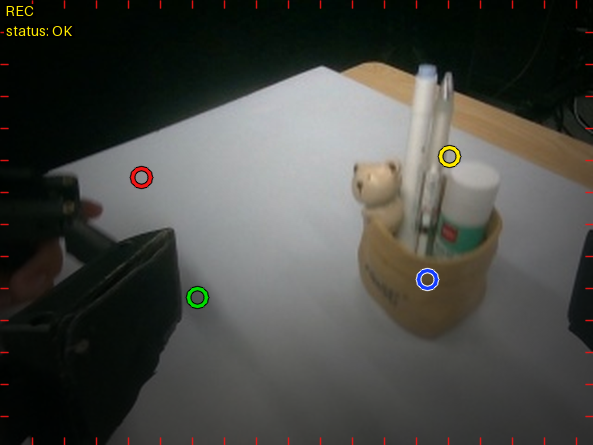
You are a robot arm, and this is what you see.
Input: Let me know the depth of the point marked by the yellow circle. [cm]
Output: 38.3 centimetres
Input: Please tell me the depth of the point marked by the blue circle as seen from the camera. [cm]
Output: 20.9 centimetres
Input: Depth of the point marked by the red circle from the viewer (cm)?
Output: 43.5 centimetres
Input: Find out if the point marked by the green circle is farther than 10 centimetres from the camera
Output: Yes
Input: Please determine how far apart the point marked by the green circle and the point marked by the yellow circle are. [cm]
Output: 26.5 centimetres
